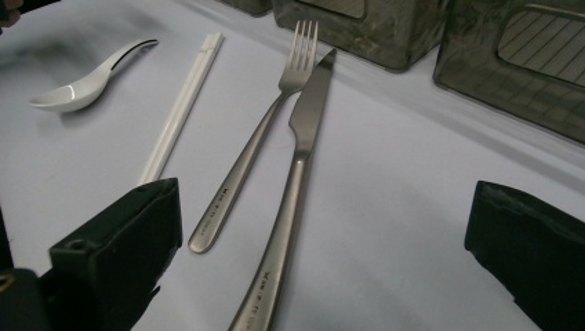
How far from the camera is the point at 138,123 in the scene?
233 mm

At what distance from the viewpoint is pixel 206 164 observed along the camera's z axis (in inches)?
7.67

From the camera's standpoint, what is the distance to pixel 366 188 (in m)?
0.165

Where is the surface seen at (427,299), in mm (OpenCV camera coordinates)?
(57, 57, 126)

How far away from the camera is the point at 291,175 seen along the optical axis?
176 millimetres

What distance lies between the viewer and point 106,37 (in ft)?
1.119

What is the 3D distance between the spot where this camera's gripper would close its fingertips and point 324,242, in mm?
48

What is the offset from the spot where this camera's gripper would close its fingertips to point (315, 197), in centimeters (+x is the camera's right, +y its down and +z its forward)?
(0.4, 0.9, 5.4)

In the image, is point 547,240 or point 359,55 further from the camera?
point 359,55

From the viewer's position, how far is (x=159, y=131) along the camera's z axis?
0.733 ft

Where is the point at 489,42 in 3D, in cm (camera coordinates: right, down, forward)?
(11.0, -6.9, 16.5)

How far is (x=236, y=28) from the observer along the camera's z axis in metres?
0.307

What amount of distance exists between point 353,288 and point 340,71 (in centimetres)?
16.4

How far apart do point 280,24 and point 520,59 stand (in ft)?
0.661

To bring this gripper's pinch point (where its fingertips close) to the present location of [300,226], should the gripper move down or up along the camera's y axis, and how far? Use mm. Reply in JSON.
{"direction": "down", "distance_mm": 23}

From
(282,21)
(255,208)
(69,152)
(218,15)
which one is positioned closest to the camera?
(255,208)

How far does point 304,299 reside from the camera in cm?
13.4

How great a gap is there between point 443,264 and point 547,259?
2.89 inches

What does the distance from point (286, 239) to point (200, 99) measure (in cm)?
14.5

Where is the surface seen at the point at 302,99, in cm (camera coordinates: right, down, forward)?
(0.8, -4.8, 21.5)

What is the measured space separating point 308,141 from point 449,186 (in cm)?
8.3

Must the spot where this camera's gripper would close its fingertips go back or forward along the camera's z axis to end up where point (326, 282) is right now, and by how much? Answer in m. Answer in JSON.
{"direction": "forward", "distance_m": 0.025}

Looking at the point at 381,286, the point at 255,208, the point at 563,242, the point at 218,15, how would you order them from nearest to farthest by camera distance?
1. the point at 563,242
2. the point at 381,286
3. the point at 255,208
4. the point at 218,15

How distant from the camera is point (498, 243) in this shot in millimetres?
77

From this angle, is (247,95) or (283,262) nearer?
(283,262)

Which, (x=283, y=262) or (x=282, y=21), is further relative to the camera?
(x=282, y=21)

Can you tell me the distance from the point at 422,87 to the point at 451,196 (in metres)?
0.090
